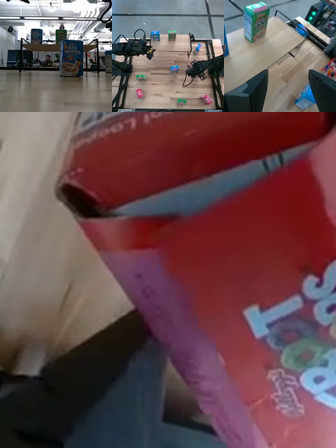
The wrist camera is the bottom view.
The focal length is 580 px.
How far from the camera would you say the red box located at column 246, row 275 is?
~8.0 centimeters.
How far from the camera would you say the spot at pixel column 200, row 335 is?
~8.7 centimeters.
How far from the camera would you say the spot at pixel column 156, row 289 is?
~8.3 centimeters.
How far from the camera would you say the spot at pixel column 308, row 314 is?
~8.4 centimeters.
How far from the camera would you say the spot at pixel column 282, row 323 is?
~8.5 centimeters.
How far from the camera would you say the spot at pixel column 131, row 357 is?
~8.4 centimeters.
